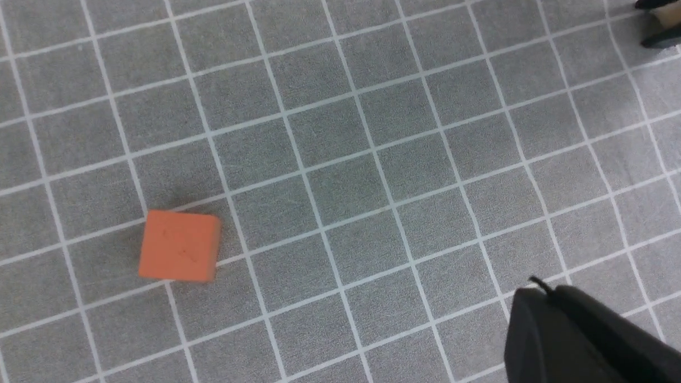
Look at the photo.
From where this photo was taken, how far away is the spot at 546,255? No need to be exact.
roughly 0.34 m
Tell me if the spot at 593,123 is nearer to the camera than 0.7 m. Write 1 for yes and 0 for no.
1
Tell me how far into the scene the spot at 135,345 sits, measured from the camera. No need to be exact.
roughly 0.29 m
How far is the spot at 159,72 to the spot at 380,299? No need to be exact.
roughly 0.20 m
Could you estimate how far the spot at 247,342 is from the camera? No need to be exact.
roughly 0.30 m
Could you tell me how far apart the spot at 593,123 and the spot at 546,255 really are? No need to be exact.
roughly 0.10 m
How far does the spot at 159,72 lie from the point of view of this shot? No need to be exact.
roughly 0.32 m
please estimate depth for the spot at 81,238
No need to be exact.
roughly 0.30 m
